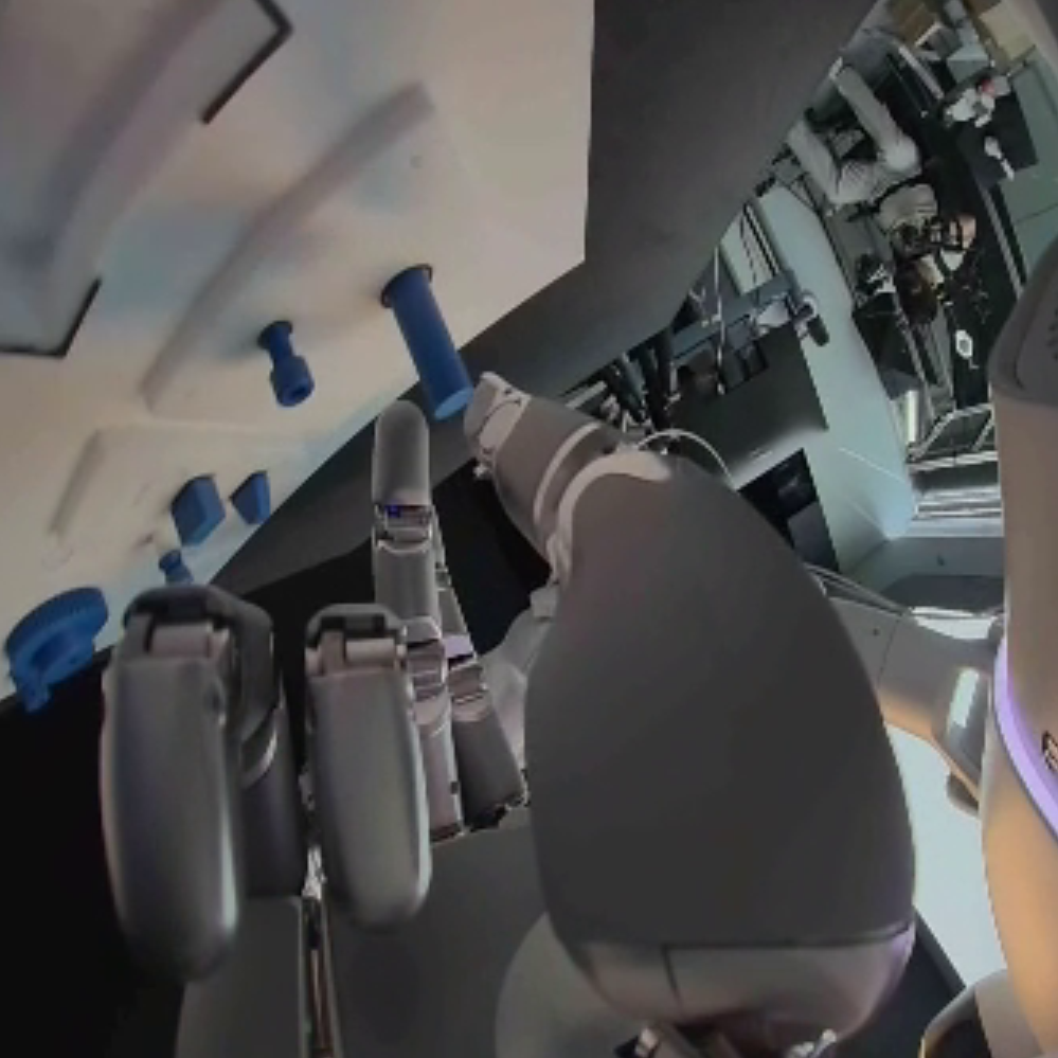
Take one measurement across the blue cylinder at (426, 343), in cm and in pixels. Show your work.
True size ~ 4.6 cm
Edges: (402, 274), (452, 415)
Apparent size = sqrt((452 - 402)**2 + (415 - 274)**2) = 150 px
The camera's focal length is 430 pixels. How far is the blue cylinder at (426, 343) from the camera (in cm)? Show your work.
Depth = focal length * true size / apparent size = 430 * 4.6 / 150 = 13.2 cm
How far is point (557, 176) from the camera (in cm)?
14.1
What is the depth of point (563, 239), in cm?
19.3
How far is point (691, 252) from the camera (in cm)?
32.9
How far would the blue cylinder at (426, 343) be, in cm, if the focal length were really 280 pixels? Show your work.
Depth = focal length * true size / apparent size = 280 * 4.6 / 150 = 8.6 cm
